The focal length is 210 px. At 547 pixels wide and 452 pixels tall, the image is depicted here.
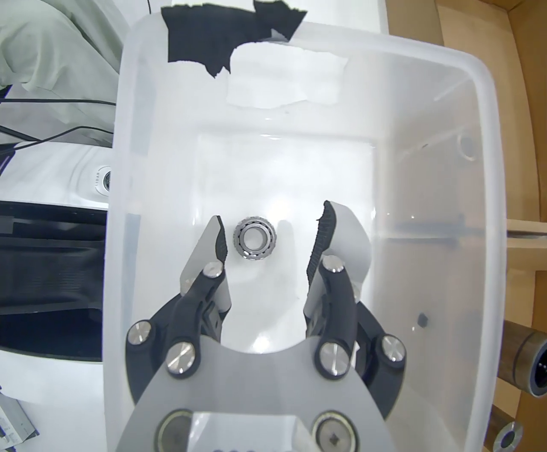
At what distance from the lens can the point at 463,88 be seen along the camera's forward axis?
0.109 meters

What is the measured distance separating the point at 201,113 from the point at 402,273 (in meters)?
0.212

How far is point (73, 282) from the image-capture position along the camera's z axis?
0.426 m

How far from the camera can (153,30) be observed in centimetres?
9.2

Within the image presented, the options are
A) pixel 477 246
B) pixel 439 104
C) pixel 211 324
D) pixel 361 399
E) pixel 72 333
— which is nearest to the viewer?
pixel 361 399

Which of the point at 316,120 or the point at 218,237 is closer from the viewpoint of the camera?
the point at 218,237

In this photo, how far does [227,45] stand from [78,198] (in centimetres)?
44.3

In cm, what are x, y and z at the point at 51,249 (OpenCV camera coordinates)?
(-45.8, 7.4, 41.0)

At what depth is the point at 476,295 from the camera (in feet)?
0.332

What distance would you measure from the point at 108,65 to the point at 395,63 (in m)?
0.547

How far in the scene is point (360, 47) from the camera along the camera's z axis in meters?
0.099

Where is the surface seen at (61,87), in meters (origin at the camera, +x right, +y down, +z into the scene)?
(-0.376, -0.234, 0.345)

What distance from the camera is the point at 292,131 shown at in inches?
7.45

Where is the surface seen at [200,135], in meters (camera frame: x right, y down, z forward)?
(-0.060, -0.072, 0.183)

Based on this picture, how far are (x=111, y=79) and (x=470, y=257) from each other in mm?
631

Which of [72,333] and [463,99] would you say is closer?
[463,99]

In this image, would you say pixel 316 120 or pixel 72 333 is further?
pixel 72 333

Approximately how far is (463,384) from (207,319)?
0.150 m

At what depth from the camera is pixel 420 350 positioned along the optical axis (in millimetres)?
134

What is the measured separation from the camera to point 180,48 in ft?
0.338

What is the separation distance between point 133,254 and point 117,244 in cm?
1.2

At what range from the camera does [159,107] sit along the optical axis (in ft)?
0.394

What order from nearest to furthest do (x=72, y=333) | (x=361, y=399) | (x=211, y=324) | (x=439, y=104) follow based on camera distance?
(x=361, y=399) < (x=211, y=324) < (x=439, y=104) < (x=72, y=333)
